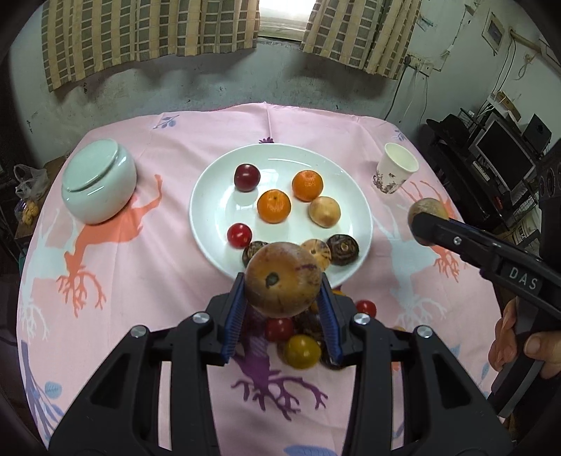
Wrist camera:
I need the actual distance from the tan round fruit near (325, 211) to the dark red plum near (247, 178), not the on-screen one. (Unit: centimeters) 11.8 cm
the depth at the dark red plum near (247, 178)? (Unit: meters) 0.298 m
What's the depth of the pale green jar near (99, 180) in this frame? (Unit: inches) 8.3 in
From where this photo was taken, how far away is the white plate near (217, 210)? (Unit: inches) 11.5 in
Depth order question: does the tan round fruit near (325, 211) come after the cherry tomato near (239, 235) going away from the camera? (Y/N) Y
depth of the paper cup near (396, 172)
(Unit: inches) 12.5 in
